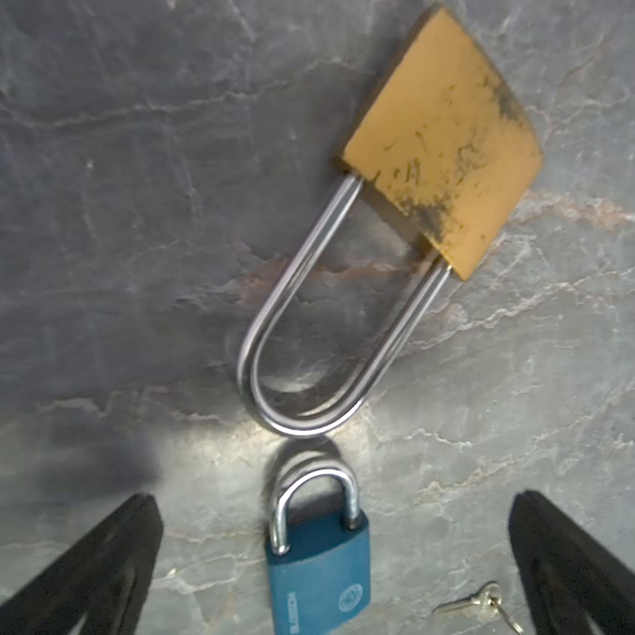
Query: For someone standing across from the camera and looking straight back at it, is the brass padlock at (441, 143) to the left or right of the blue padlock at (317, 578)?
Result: left
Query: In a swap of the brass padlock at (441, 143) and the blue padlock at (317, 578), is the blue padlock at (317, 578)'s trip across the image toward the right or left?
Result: right
